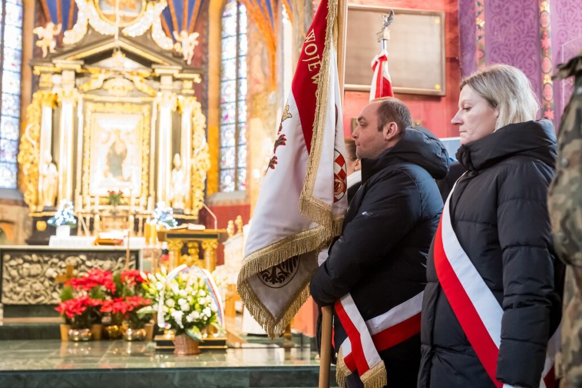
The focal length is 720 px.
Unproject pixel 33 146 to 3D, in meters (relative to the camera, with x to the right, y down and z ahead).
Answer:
(-5.40, -0.99, 15.17)

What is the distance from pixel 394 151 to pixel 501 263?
68 cm

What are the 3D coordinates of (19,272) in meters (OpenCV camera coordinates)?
(-3.03, 0.88, 8.08)

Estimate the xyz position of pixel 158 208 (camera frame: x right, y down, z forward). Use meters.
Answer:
(-2.67, 0.29, 14.62)

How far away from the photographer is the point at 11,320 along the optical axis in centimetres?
754

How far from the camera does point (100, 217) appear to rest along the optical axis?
14.9m

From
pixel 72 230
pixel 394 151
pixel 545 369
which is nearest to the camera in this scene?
pixel 545 369

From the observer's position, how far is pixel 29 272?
8.10m

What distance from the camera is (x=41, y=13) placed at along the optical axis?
1625cm

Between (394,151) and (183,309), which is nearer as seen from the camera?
(394,151)

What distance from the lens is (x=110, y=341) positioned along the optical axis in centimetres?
651

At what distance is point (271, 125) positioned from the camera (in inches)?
586

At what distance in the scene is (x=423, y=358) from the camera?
191 centimetres

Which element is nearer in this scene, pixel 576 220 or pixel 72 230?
pixel 576 220

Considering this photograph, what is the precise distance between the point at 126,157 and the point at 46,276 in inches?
305

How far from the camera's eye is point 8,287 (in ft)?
26.2

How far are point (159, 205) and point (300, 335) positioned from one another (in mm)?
9050

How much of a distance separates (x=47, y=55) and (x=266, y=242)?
13970 millimetres

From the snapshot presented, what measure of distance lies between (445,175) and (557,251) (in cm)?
146

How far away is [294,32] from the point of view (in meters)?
6.58

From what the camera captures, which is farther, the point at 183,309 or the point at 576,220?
the point at 183,309

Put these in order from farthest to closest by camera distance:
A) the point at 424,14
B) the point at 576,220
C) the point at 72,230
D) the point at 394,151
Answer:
the point at 72,230, the point at 424,14, the point at 394,151, the point at 576,220

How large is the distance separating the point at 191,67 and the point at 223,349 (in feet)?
36.3
